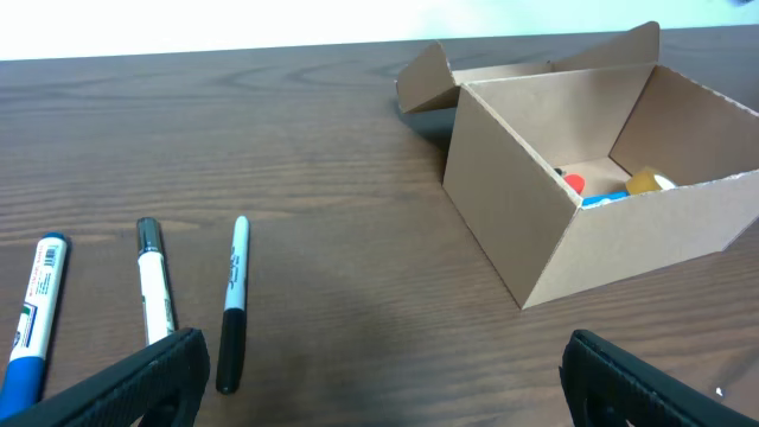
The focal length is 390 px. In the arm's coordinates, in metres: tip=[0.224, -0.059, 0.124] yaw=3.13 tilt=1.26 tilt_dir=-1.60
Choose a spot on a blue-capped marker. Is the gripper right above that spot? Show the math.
Blue-capped marker: at (21, 384)
Spot straight below the gripper: below the picture
Error right in the picture: about -0.183 m
Error up in the picture: about 0.037 m
Picture right, in the arm's axes = (cos(yaw), sin(yaw)) = (cos(3.13), sin(3.13)) = (-1.000, 0.012)
Picture up, in the arm's axes = (-sin(yaw), cos(yaw)) = (-0.012, -1.000)
Move = error right * picture right + error up * picture up = -0.183 * (-1.000, 0.012) + 0.037 * (-0.012, -1.000) = (0.183, -0.039) m
Target = tip + move = (0.224, -0.059) + (0.183, -0.039) = (0.407, -0.098) m
Length of the move = sqrt(0.183^2 + (-0.039)^2) = 0.187 m
Lined up (within 0.02 m)? 0.187 >= 0.02, so no
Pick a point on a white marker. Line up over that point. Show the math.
White marker: at (157, 300)
Spot straight below the gripper: below the picture
Error right in the picture: about -0.134 m
Error up in the picture: about 0.088 m
Picture right, in the arm's axes = (cos(yaw), sin(yaw)) = (cos(3.13), sin(3.13)) = (-1.000, 0.012)
Picture up, in the arm's axes = (-sin(yaw), cos(yaw)) = (-0.012, -1.000)
Move = error right * picture right + error up * picture up = -0.134 * (-1.000, 0.012) + 0.088 * (-0.012, -1.000) = (0.133, -0.090) m
Target = tip + move = (0.224, -0.059) + (0.133, -0.090) = (0.357, -0.149) m
Length of the move = sqrt(0.133^2 + (-0.090)^2) = 0.161 m
Lined up to begin with (within 0.02 m)? 0.161 >= 0.02, so no
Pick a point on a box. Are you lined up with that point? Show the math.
Box: at (601, 122)
Spot straight below the gripper: below the picture
Error right in the picture: about 0.208 m
Error up in the picture: about 0.270 m
Picture right, in the arm's axes = (cos(yaw), sin(yaw)) = (cos(3.13), sin(3.13)) = (-1.000, 0.012)
Picture up, in the arm's axes = (-sin(yaw), cos(yaw)) = (-0.012, -1.000)
Move = error right * picture right + error up * picture up = 0.208 * (-1.000, 0.012) + 0.270 * (-0.012, -1.000) = (-0.211, -0.268) m
Target = tip + move = (0.224, -0.059) + (-0.211, -0.268) = (0.013, -0.327) m
Length of the move = sqrt((-0.211)^2 + (-0.268)^2) = 0.341 m
Lined up (within 0.02 m)? 0.341 >= 0.02, so no
